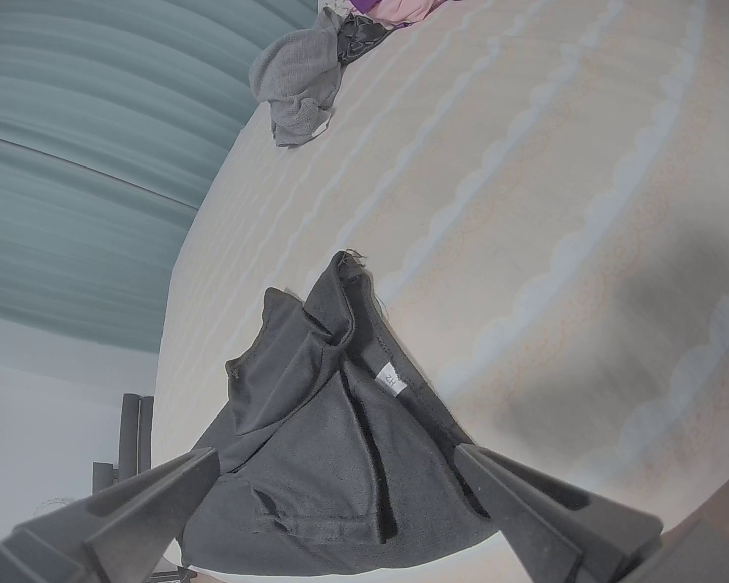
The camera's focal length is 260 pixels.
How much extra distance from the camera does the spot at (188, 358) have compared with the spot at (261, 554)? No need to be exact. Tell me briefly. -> Approximately 335 millimeters.
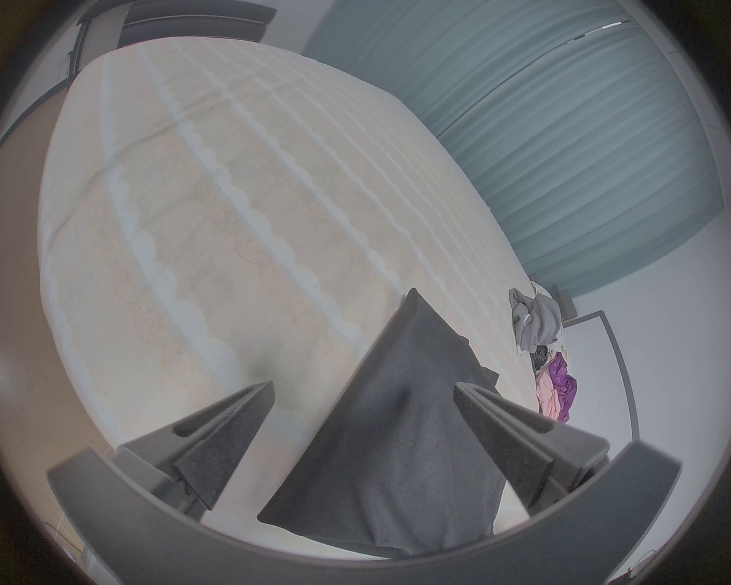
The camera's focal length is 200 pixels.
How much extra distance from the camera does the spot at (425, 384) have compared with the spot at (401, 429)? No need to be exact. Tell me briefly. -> Approximately 24 millimeters.
